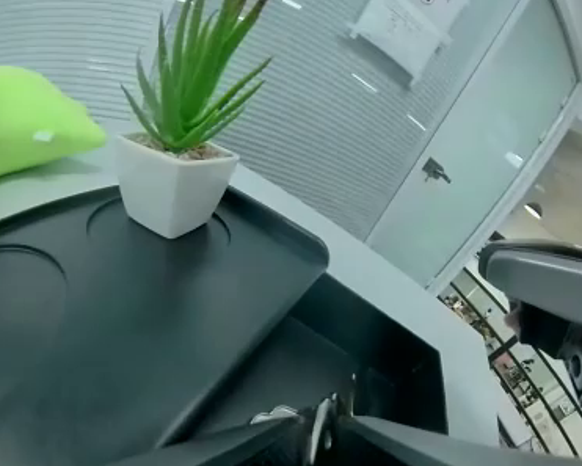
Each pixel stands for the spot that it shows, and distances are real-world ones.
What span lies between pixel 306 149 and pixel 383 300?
719mm

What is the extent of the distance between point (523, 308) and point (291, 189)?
0.877 m

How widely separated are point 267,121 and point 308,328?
0.773 m

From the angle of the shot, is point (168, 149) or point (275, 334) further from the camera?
point (275, 334)

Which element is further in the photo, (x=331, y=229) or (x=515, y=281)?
(x=331, y=229)

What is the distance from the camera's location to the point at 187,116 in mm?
113

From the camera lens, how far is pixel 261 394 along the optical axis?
0.118 meters

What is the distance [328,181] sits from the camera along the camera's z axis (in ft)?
3.207

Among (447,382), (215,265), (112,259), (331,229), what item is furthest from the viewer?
(331,229)

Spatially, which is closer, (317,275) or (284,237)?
(317,275)

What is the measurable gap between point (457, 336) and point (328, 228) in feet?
0.938

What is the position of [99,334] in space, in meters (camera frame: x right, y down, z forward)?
(-0.067, 0.030, 0.065)

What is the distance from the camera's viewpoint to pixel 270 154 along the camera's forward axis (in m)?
0.862

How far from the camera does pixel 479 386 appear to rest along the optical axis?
201 millimetres

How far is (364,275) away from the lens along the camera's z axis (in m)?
0.329

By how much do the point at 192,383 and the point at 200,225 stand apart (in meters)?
0.100

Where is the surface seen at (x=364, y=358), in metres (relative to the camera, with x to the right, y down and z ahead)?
(0.060, 0.100, 0.166)

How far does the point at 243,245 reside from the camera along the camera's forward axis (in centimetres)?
14.8

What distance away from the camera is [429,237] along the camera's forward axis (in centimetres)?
134.1

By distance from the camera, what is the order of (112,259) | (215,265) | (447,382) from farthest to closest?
1. (447,382)
2. (215,265)
3. (112,259)

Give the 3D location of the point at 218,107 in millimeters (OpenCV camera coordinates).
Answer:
(-36, -64, 118)

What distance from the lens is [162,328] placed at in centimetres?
7.8

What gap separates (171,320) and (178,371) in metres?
0.022
